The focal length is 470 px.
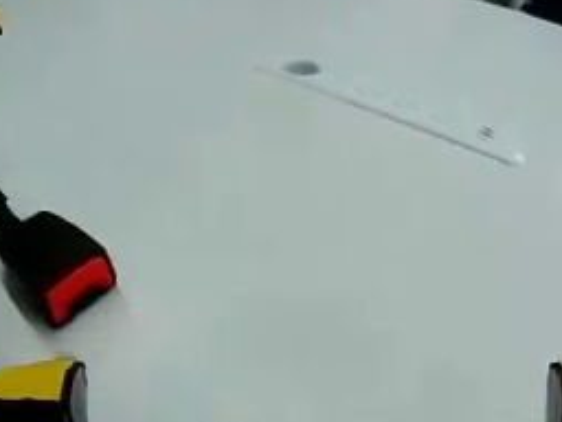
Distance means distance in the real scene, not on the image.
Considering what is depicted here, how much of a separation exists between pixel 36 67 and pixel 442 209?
0.507 metres

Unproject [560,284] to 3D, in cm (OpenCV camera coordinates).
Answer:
(17.9, 5.2, 25.9)

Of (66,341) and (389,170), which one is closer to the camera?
(66,341)

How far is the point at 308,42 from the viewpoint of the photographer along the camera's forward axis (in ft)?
1.920

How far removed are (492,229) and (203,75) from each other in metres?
0.340

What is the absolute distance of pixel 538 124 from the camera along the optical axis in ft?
1.416

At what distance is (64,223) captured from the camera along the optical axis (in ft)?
0.828

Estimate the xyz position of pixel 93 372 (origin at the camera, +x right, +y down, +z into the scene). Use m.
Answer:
(-0.094, 0.083, 0.211)

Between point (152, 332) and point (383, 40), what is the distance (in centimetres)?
52.6

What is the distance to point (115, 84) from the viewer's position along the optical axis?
469 mm

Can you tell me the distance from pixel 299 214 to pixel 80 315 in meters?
0.156

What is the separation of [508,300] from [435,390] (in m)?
0.081

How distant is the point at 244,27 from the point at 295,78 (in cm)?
19.8

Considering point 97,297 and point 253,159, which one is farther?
point 253,159

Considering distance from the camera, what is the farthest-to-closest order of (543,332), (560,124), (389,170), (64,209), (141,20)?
(141,20)
(560,124)
(389,170)
(64,209)
(543,332)

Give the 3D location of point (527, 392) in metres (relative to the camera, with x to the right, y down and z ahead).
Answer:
(0.125, 0.097, 0.203)

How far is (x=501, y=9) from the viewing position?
0.853 metres

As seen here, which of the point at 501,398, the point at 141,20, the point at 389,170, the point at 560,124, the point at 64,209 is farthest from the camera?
the point at 141,20

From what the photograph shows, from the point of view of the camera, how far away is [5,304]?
238mm

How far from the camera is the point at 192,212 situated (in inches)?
12.26

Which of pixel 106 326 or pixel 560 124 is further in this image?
pixel 560 124

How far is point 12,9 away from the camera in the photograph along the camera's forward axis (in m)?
0.766

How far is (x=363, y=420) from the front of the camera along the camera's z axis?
0.648ft
